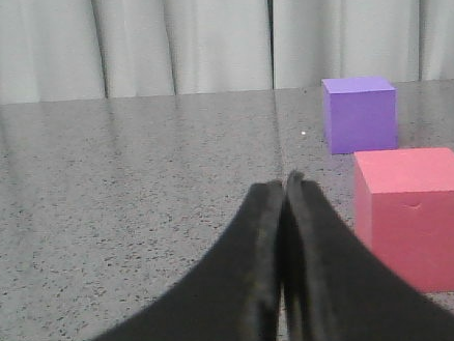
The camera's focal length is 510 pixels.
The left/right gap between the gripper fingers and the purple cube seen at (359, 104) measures 75 millimeters to the right.
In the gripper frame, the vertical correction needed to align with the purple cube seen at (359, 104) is 95 millimeters down.
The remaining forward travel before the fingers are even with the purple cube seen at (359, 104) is 336 millimeters.
